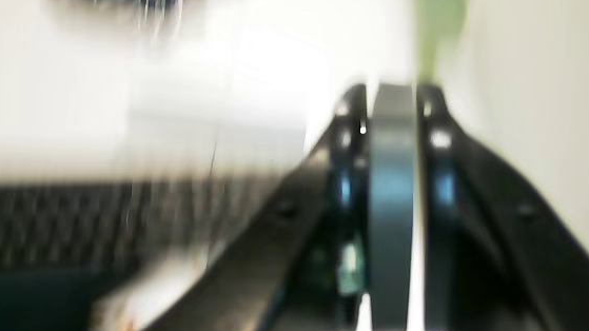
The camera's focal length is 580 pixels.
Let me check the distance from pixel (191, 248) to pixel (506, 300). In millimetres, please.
roughly 532 millimetres
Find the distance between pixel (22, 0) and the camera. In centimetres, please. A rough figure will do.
roughly 89 centimetres
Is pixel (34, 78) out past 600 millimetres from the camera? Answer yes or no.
yes
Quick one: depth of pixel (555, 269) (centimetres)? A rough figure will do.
roughly 7 centimetres
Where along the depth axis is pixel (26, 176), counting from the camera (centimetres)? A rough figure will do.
roughly 65 centimetres
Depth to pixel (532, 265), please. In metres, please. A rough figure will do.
roughly 0.07 metres
